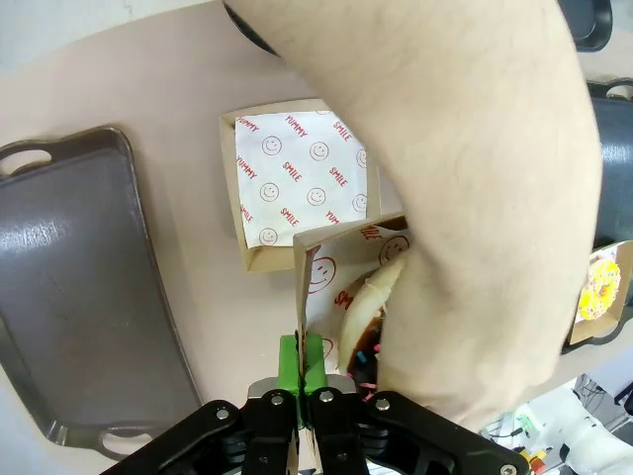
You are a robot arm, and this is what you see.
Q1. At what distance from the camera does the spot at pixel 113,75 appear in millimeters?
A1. 285 millimetres

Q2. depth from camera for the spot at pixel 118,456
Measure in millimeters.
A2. 387 millimetres

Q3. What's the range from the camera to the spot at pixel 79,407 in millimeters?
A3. 379 millimetres

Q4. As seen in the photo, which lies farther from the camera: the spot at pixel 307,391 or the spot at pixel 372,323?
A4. the spot at pixel 372,323

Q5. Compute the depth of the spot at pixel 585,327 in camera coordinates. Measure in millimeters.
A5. 432 millimetres

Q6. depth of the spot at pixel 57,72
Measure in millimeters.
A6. 272 millimetres

